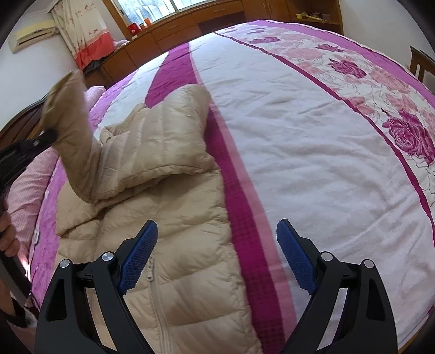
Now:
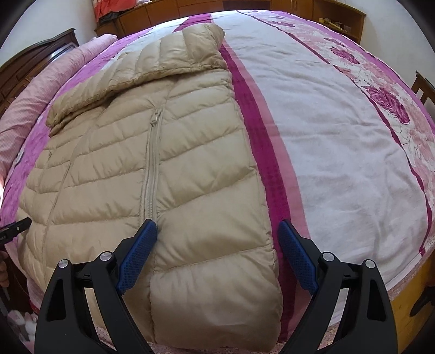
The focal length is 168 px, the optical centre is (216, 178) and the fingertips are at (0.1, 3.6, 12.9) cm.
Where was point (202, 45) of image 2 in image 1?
[185, 132]
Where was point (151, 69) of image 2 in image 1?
[135, 171]
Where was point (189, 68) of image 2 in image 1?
[175, 174]
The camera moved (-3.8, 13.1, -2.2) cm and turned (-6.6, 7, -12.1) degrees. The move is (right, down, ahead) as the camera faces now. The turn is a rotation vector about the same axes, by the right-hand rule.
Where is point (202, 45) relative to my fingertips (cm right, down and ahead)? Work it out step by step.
Match in image 1: (185, 132)
Lens distortion: too large to triangulate
Depth: about 20.4 cm
Right of the camera: about -2.1 cm
Down from the camera: about -20.9 cm
From the fingertips = (right, down, depth) - fingertips = (-2.1, -20.9, 20.4) - (0.1, 3.6, 12.9) = (-2.2, -24.5, 7.5) cm
Between the fingers? no
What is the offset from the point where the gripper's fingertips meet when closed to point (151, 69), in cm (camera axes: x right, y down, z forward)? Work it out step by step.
Match in image 1: (135, 171)
Lens distortion: too large to triangulate
Depth: about 21.0 cm
Right of the camera: about -10.3 cm
Down from the camera: about -17.1 cm
From the fingertips = (right, down, depth) - fingertips = (-10.3, -17.1, 21.0) - (0.1, 3.6, 12.9) = (-10.4, -20.7, 8.1) cm
Between the fingers? no
